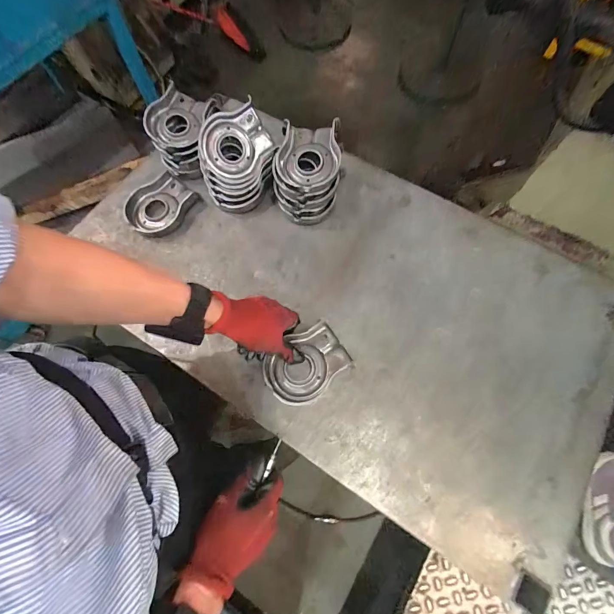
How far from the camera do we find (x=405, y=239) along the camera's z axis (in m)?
0.564

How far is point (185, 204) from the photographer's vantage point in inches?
23.94

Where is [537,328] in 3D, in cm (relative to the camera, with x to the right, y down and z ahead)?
(37.4, 3.3, 52.5)

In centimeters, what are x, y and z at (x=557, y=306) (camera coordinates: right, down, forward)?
(40.9, -0.1, 52.9)

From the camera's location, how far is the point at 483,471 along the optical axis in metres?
0.455

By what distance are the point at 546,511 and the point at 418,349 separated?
0.855 ft

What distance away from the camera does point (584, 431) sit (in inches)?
18.02

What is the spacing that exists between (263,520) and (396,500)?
18.5 centimetres

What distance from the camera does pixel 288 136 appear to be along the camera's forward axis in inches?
22.43

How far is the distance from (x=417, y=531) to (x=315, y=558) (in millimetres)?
855

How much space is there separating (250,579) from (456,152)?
74.77 inches

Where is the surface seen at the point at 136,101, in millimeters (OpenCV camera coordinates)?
(-809, -979, 1569)

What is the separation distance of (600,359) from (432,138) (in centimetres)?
129.4

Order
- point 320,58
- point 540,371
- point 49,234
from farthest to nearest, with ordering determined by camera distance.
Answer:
point 320,58 > point 540,371 > point 49,234

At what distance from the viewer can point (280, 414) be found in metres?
0.475

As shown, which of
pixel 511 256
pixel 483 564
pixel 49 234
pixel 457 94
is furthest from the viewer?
pixel 457 94

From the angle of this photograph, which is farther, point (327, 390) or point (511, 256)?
point (511, 256)

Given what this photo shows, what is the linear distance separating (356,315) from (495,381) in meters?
0.237

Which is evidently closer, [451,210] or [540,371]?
[540,371]

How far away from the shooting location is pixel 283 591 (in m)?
1.070

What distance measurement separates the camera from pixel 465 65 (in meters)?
1.237

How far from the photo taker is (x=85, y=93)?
60.39 inches

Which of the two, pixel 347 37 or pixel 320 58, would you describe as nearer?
pixel 347 37
